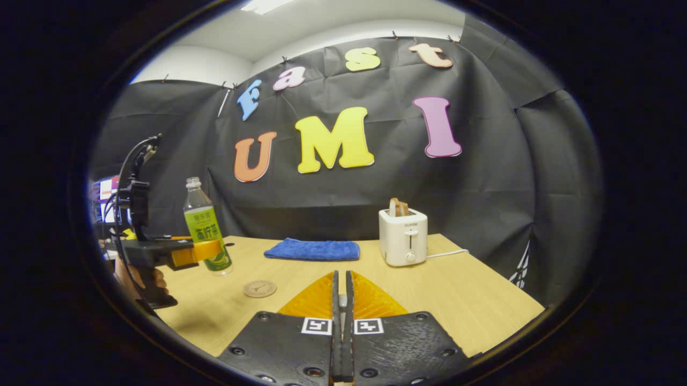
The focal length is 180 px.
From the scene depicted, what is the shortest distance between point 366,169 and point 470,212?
1.605 ft

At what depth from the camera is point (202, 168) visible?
870 mm

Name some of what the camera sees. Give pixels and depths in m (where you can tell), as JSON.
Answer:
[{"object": "white toaster", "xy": [403, 238], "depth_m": 0.433}, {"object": "bottle", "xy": [206, 230]}, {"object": "round coaster", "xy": [260, 288], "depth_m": 0.339}, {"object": "folded blue towel", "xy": [312, 250], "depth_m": 0.590}]

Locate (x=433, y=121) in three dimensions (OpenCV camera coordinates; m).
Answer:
(0.353, -0.343, 0.551)

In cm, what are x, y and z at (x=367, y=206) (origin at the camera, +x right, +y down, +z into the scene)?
(9.2, 4.3, 68.5)

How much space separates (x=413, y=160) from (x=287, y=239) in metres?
0.653

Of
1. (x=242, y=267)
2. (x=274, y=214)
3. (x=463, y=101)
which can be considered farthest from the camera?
(x=274, y=214)

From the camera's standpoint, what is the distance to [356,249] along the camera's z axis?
57.9cm

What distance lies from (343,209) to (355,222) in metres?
0.080

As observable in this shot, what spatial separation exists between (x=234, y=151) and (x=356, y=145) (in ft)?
2.582

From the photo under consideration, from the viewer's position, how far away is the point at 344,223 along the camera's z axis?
2.355ft

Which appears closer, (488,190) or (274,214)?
(488,190)

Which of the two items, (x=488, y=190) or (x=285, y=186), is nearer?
(x=488, y=190)

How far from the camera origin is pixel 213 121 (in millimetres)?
935

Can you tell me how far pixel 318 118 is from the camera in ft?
2.440

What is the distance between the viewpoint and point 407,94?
60.2 cm

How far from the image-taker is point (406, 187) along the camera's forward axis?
2.099ft

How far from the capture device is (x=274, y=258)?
0.553m
